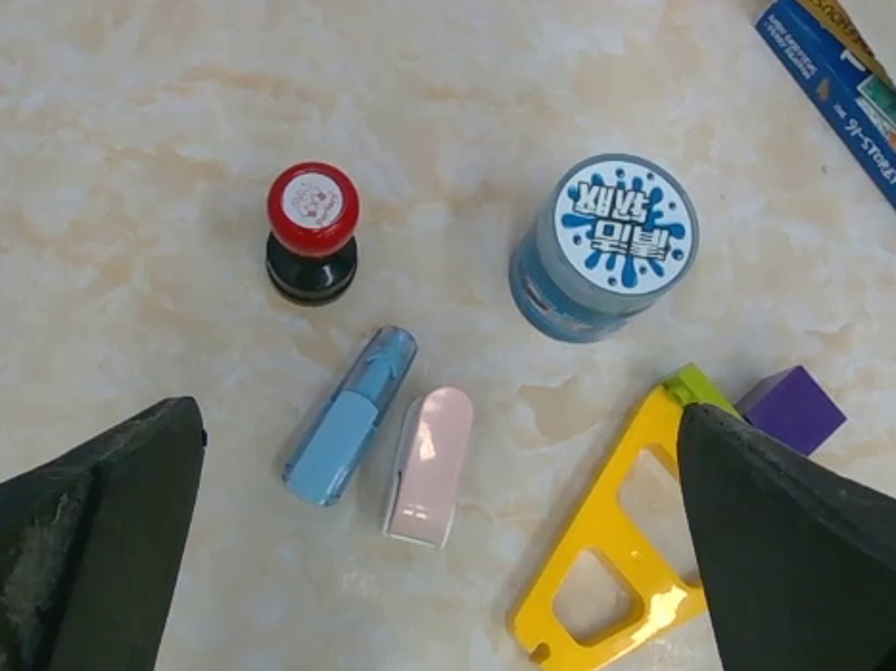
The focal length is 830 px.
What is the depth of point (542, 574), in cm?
34.7
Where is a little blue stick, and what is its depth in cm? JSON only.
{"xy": [350, 418], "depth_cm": 35.2}
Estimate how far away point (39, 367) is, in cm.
35.5
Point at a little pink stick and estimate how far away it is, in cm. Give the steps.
Position in the image: (432, 468)
Opposite edges: (412, 540), (444, 388)
Span in pixels = sqrt((444 - 412)^2 + (540 - 388)^2) = 155 px
Real span: about 6.2 cm
Depth = focal length * real span / span in pixels = 830 * 6.2 / 155 = 33.2 cm
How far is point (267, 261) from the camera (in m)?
0.365
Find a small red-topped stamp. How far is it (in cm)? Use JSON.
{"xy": [311, 232], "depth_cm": 31.2}
